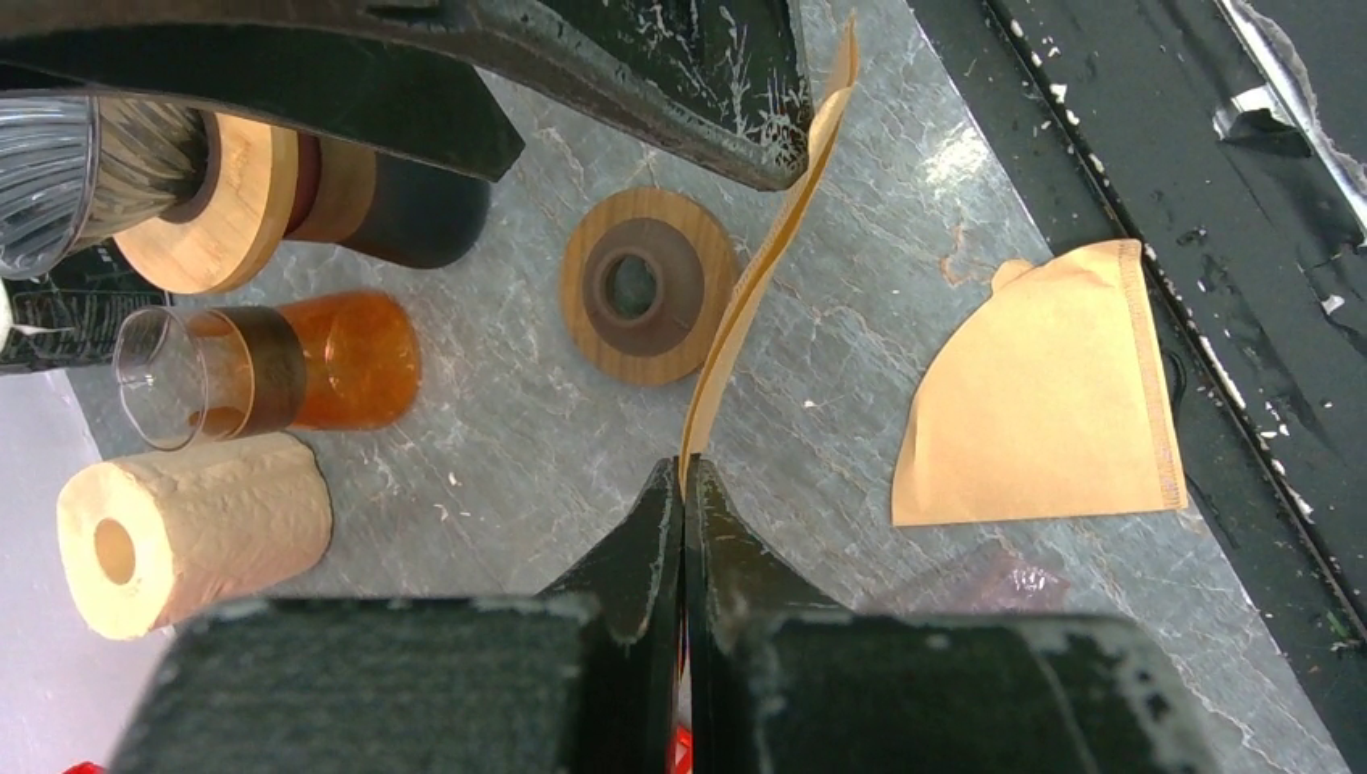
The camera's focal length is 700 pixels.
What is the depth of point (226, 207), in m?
0.278
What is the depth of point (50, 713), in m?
0.506
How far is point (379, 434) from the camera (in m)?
0.458
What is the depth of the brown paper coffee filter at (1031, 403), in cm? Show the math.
Physical size: about 11.1 cm
Opposite edges: (1020, 261), (1040, 516)
Size in the image = sqrt((1040 - 1020)^2 + (516 - 261)^2) = 256 px
Distance = focal length * physical size / size in the image = 700 * 11.1 / 256 = 30.4 cm
